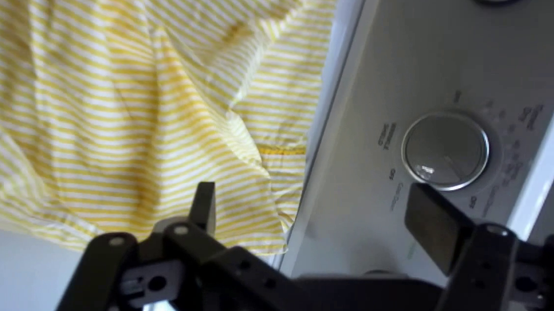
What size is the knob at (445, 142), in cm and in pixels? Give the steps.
Actual size ~ 7.0 cm
Edges: (445, 112), (445, 191)
Size in the image = 191 - 112 = 79 px
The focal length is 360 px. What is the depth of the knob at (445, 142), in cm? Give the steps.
Depth = focal length * actual size / size in the image = 360 * 7.0 / 79 = 31.9 cm
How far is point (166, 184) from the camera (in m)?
0.347
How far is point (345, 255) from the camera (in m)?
0.385
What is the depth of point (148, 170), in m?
0.338
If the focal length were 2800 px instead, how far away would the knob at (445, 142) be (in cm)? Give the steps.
Depth = focal length * actual size / size in the image = 2800 * 7.0 / 79 = 248.1 cm
